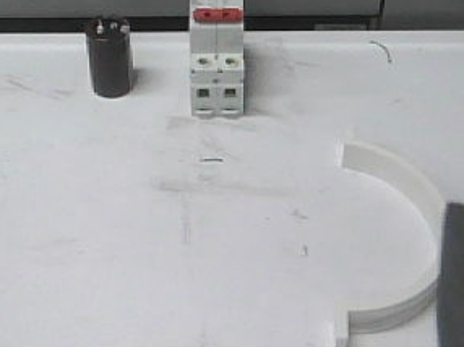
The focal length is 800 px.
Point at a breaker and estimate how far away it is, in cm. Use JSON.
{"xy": [216, 5], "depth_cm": 51.0}
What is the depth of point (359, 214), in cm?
47.0
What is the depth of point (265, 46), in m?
0.593
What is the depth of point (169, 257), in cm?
44.8
